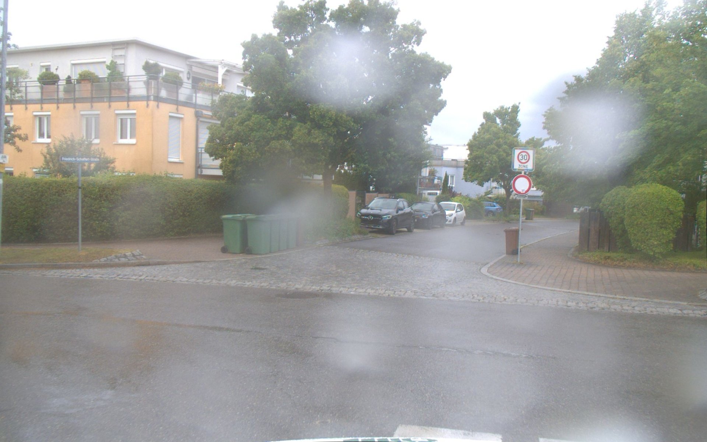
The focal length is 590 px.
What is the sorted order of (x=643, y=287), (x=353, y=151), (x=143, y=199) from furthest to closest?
(x=353, y=151)
(x=143, y=199)
(x=643, y=287)

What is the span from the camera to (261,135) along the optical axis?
18927 mm

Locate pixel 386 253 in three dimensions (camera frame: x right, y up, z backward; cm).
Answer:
(86, -110, -1895)

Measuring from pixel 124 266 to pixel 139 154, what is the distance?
46.4 ft

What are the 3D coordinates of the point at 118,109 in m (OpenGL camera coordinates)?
(-11.19, 4.77, -27.60)

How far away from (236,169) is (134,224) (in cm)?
445

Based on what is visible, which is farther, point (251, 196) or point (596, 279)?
point (251, 196)

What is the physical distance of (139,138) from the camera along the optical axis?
2710 cm

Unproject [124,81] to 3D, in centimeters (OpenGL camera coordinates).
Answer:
(-1172, 647, -2963)

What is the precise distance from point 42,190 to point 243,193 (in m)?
6.96

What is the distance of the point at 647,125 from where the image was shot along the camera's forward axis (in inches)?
730

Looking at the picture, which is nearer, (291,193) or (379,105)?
(379,105)

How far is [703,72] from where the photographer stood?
17169 mm

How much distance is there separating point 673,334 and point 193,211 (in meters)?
17.0

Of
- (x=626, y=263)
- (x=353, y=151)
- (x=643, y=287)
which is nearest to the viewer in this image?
(x=643, y=287)

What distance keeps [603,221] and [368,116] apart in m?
9.07

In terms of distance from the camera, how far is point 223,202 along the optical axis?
22.1 metres

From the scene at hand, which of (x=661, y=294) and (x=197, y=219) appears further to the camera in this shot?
(x=197, y=219)

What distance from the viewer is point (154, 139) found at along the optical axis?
1058 inches

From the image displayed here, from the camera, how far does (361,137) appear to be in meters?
22.3

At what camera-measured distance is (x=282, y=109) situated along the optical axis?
20413 millimetres

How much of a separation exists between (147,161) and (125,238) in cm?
674

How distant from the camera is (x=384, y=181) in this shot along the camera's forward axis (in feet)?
132
